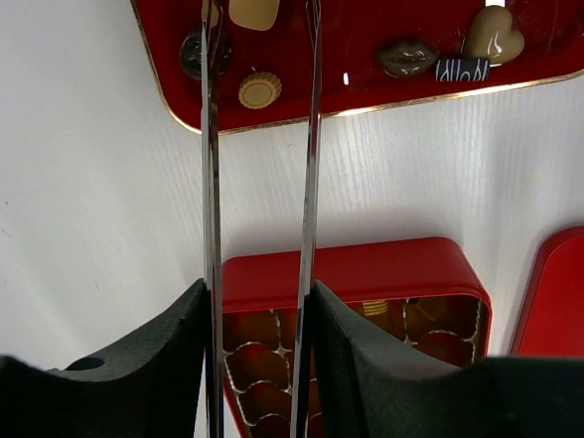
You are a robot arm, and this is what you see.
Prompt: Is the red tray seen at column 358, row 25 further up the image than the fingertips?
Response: Yes.

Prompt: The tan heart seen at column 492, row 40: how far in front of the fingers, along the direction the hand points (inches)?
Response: The tan heart seen at column 492, row 40 is 4.7 inches ahead.

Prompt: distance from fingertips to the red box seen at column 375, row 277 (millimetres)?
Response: About 119 millimetres straight-line.

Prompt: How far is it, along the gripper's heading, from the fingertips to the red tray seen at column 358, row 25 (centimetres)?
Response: Approximately 14.0 centimetres.

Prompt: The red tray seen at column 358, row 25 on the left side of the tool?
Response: No.

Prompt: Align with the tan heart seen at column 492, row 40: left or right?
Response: Hmm, right.

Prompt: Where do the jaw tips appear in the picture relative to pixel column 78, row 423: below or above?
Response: In the picture, the jaw tips are above pixel column 78, row 423.

